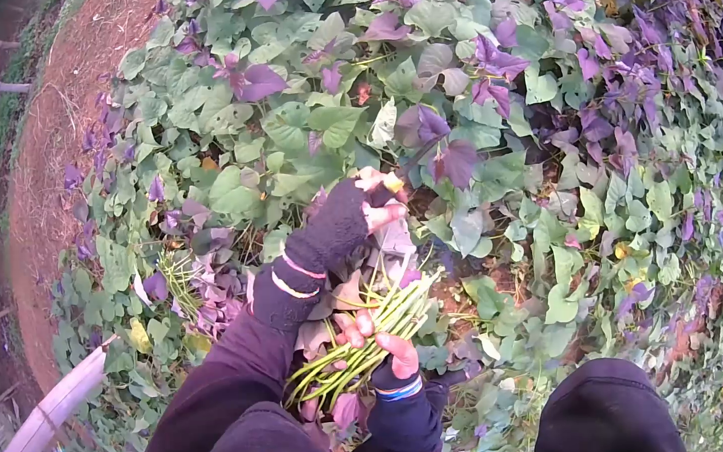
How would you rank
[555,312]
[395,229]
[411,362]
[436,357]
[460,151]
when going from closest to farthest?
[411,362], [395,229], [460,151], [555,312], [436,357]

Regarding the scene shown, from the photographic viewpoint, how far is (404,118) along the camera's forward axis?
1.856 ft

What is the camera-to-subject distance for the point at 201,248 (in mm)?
782

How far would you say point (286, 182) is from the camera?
586 millimetres

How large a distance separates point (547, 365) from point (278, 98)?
0.985 m

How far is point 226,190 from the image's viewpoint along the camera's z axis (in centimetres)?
60.9

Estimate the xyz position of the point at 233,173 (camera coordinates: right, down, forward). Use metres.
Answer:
(-0.271, -0.111, 0.608)

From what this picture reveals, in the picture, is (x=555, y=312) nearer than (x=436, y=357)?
Yes

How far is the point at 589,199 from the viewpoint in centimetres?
72.6

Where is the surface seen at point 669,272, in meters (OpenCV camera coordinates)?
(1.015, 0.143, 0.643)

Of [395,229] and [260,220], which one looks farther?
[260,220]

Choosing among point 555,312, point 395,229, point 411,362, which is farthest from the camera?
point 555,312

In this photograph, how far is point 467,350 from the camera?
0.831m

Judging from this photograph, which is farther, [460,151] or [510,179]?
[510,179]

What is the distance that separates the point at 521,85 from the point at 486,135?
0.248 metres

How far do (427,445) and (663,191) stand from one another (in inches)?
38.59

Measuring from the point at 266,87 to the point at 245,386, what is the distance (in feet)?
1.675

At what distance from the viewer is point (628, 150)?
655 millimetres

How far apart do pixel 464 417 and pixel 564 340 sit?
473 mm

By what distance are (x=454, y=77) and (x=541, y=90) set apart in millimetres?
335

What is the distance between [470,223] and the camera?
2.526ft

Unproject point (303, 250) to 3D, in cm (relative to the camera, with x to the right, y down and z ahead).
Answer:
(-6.3, 2.6, 33.1)

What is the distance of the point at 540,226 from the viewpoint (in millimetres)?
791
